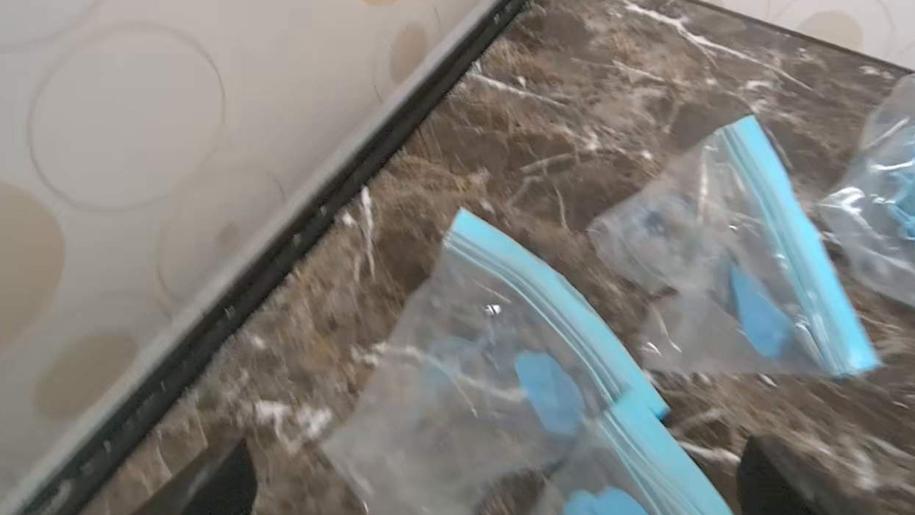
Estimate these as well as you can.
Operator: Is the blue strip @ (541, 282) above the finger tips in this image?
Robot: Yes.
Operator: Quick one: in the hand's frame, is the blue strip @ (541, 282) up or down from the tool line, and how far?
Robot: Down 2.8 in.
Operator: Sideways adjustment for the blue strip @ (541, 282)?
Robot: Right 1.0 in.
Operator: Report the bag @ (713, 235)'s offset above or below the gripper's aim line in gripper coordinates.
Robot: Down 3.2 in.
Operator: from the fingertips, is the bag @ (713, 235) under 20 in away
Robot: Yes.
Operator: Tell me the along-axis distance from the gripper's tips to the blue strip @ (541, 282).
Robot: Around 6.0 in.
